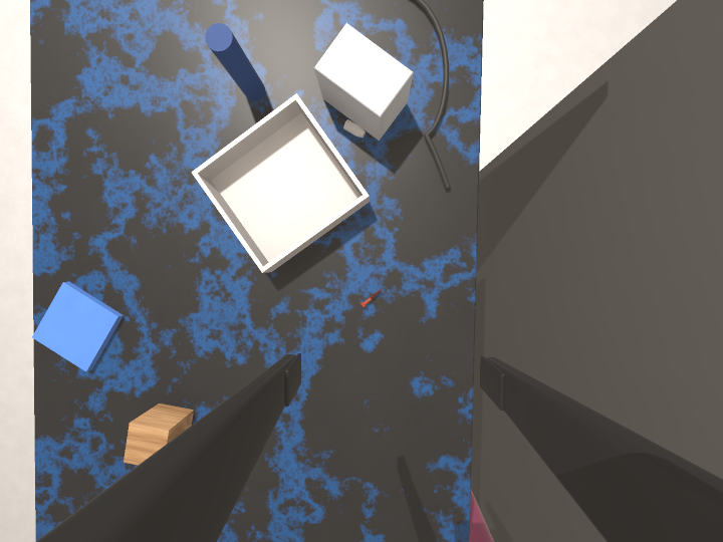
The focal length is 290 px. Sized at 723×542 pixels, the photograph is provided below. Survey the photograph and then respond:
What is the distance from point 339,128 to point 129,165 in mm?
255

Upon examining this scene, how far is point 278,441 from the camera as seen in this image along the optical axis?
34.9 centimetres

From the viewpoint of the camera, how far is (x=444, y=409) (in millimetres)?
341

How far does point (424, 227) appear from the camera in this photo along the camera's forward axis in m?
0.336

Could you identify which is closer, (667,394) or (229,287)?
(229,287)

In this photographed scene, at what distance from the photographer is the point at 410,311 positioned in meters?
0.339

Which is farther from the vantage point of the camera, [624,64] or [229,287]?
[624,64]

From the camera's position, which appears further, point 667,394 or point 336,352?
point 667,394

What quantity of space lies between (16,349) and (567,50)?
2666 mm

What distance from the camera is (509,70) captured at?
1187 mm

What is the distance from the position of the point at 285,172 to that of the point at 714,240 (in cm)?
51.7

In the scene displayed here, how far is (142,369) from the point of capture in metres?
0.353

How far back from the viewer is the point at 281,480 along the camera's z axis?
0.350 meters

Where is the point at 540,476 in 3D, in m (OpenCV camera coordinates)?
(0.426, 0.488, 0.694)

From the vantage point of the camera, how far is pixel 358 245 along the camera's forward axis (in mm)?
340

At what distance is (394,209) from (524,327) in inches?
24.98

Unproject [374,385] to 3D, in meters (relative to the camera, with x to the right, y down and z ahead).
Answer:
(0.015, 0.135, 0.343)
